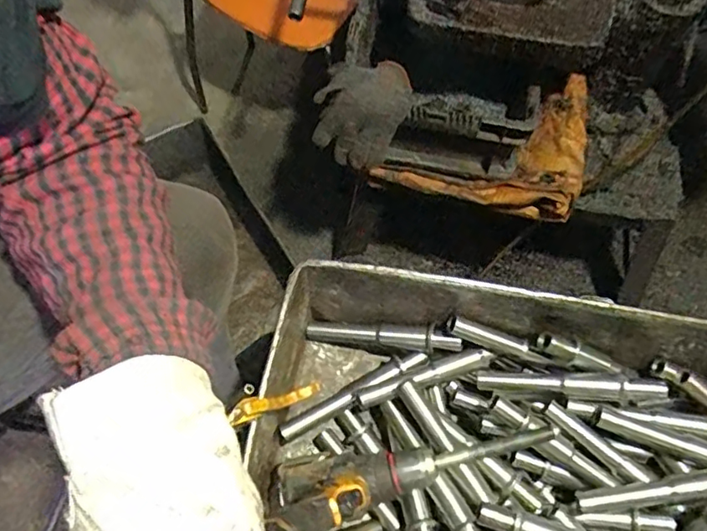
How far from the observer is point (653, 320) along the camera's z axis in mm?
551

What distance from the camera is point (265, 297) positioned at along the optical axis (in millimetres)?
1363

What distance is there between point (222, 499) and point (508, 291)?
0.356 meters

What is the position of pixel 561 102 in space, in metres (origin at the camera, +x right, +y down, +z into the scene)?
(0.358, -0.279, 0.984)

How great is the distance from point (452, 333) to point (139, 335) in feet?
1.243

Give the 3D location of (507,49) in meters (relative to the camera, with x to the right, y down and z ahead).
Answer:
(0.216, -0.302, 0.802)

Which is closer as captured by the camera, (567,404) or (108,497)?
(108,497)

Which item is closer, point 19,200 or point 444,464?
point 19,200

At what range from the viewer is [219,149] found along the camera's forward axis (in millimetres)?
1419

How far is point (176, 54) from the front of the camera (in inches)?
71.77

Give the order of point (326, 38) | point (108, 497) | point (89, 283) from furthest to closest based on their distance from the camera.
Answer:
point (326, 38)
point (89, 283)
point (108, 497)

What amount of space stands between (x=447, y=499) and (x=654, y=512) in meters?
0.207

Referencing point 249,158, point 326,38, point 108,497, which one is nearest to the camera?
point 108,497

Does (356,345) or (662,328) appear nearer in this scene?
(662,328)

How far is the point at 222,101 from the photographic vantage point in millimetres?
1694

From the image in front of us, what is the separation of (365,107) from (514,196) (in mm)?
292

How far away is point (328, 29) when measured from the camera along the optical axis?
113.6cm

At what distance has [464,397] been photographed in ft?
2.114

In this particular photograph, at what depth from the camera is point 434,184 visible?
991 mm

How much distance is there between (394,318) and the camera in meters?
0.654

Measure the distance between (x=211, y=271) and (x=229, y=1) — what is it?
0.955m

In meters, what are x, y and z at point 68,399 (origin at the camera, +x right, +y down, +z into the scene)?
(-0.146, 0.068, 0.294)

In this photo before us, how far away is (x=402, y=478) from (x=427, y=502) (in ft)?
0.164
